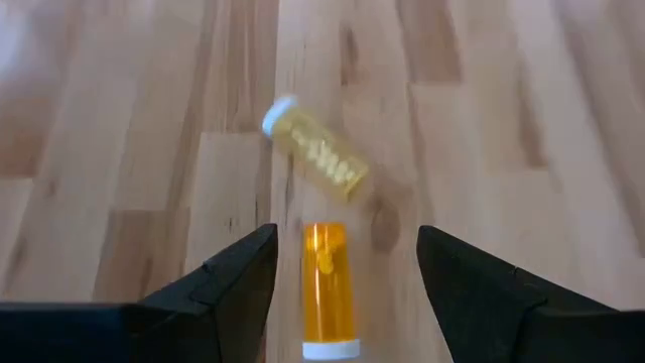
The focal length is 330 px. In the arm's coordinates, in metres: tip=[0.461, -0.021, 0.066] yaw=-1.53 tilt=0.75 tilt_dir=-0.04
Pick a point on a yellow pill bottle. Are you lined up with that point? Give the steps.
Yellow pill bottle: at (335, 167)
Where the gripper would land, going straight down: (337, 268)
Offset right in the image ≈ 0.000 m
Offset up in the image ≈ 0.060 m
Image right, in the arm's axes = (cos(yaw), sin(yaw)) = (cos(-1.53), sin(-1.53)) = (0.041, -0.999)
Image up, in the arm's axes = (-sin(yaw), cos(yaw)) = (0.999, 0.041)
Move = offset right × image right + offset up × image up = 0.000 × (0.041, -0.999) + 0.060 × (0.999, 0.041) = (0.060, 0.002) m
Goal = tip + move = (0.461, -0.021) + (0.060, 0.002) = (0.521, -0.019) m
Distance to move = √(0.060² + 0.002²) = 0.060 m
Lined up (within 0.02 m)? 0.060 ≥ 0.02, so no
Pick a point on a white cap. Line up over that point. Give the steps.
White cap: at (285, 104)
Where the gripper would land, going straight down: (337, 268)
Offset right in the image ≈ -0.028 m
Offset up in the image ≈ 0.087 m
Image right, in the arm's axes = (cos(yaw), sin(yaw)) = (cos(-1.53), sin(-1.53)) = (0.041, -0.999)
Image up, in the arm's axes = (-sin(yaw), cos(yaw)) = (0.999, 0.041)
Move = offset right × image right + offset up × image up = -0.028 × (0.041, -0.999) + 0.087 × (0.999, 0.041) = (0.086, 0.032) m
Goal = tip + move = (0.461, -0.021) + (0.086, 0.032) = (0.547, 0.011) m
Distance to move = √(0.086² + 0.032²) = 0.092 m
Lined up already (within 0.02 m)? 0.092 ≥ 0.02, so no
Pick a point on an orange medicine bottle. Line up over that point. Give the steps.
Orange medicine bottle: at (330, 344)
Where the gripper would land, going straight down: (337, 268)
Offset right in the image ≈ -0.004 m
Offset up in the image ≈ -0.035 m
Image right, in the arm's axes = (cos(yaw), sin(yaw)) = (cos(-1.53), sin(-1.53)) = (0.041, -0.999)
Image up, in the arm's axes = (-sin(yaw), cos(yaw)) = (0.999, 0.041)
Move = offset right × image right + offset up × image up = -0.004 × (0.041, -0.999) + (-0.035) × (0.999, 0.041) = (-0.035, 0.003) m
Goal = tip + move = (0.461, -0.021) + (-0.035, 0.003) = (0.426, -0.018) m
Distance to move = √((-0.035)² + 0.003²) = 0.035 m
Lined up already (within 0.02 m)? 0.035 ≥ 0.02, so no
